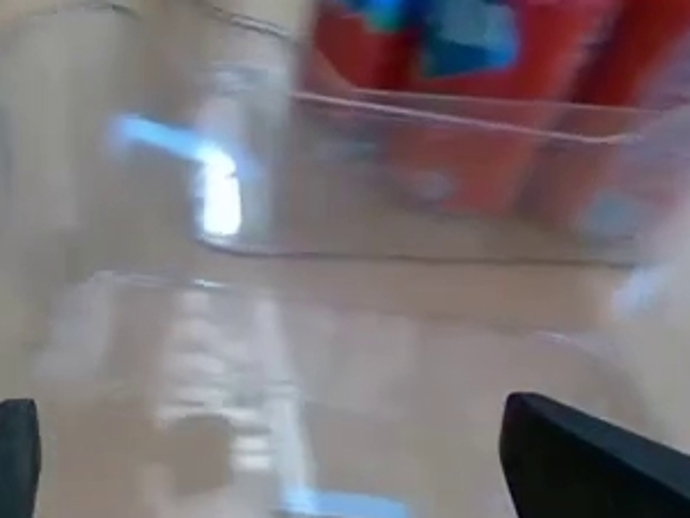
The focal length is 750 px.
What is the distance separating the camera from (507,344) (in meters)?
0.318

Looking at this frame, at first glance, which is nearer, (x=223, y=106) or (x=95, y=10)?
(x=223, y=106)

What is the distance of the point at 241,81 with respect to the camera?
1.360 feet

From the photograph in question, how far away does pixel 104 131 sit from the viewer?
1.165 ft

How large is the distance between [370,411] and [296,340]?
0.131 feet

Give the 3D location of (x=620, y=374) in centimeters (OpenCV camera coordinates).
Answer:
(10.8, 4.7, 32.2)

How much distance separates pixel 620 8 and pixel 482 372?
0.479 ft

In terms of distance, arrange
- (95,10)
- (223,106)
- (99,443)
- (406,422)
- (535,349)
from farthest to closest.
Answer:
1. (95,10)
2. (223,106)
3. (535,349)
4. (406,422)
5. (99,443)

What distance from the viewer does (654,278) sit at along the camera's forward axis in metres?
0.374

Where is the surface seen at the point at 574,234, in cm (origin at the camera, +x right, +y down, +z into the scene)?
(9.7, -1.0, 35.0)

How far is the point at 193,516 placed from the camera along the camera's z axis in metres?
0.227

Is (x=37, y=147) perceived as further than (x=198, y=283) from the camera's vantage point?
Yes

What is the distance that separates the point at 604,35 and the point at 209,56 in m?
0.208

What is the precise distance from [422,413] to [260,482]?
2.75 inches

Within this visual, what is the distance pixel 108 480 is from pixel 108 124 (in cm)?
19.6

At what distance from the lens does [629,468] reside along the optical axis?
8.9cm

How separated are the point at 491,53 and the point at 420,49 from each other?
0.034 metres

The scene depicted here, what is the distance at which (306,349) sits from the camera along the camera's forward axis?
28.8cm

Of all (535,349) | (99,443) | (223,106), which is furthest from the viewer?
(223,106)

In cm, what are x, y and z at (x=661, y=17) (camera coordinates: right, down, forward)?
(10.9, -8.5, 29.6)

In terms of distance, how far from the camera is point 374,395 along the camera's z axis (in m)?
0.281

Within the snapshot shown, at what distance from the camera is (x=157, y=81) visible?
0.396 m

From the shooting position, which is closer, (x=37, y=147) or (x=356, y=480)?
(x=356, y=480)
